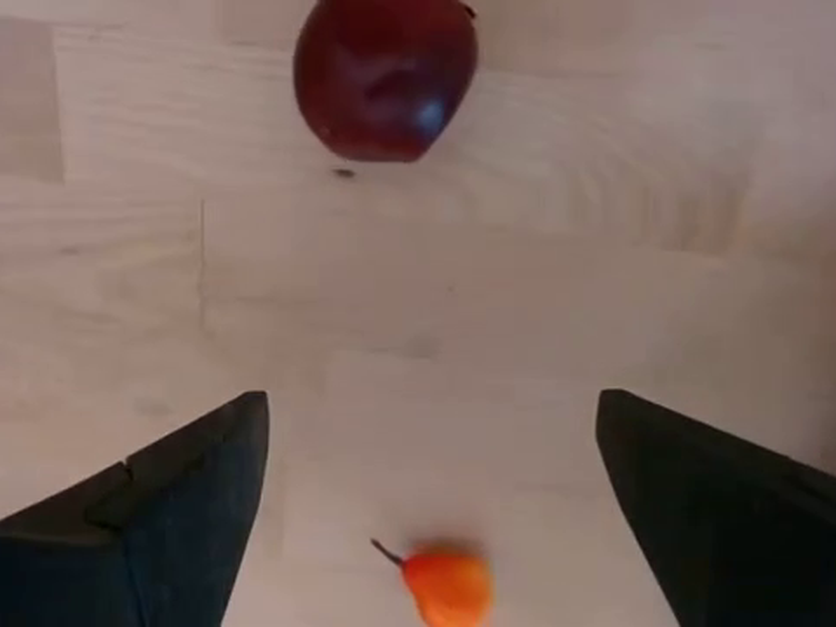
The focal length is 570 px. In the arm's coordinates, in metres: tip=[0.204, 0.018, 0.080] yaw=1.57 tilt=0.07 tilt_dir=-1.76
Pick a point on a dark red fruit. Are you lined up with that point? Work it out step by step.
Dark red fruit: pixel (387, 77)
Where the gripper would land: (427, 283)
Offset right in the image ≈ -0.012 m
Offset up in the image ≈ 0.063 m
Image right, in the arm's axes = (cos(yaw), sin(yaw)) = (cos(1.57), sin(1.57)) = (0.001, 1.000)
Image up, in the arm's axes = (-sin(yaw), cos(yaw)) = (-1.000, 0.001)
Move = offset right × image right + offset up × image up = -0.012 × (0.001, 1.000) + 0.063 × (-1.000, 0.001) = (-0.063, -0.012) m
Target = tip + move = (0.204, 0.018) + (-0.063, -0.012) = (0.141, 0.006) m
Distance to move = √((-0.063)² + (-0.012)²) = 0.064 m
Lined up (within 0.02 m)? 0.064 ≥ 0.02, so no
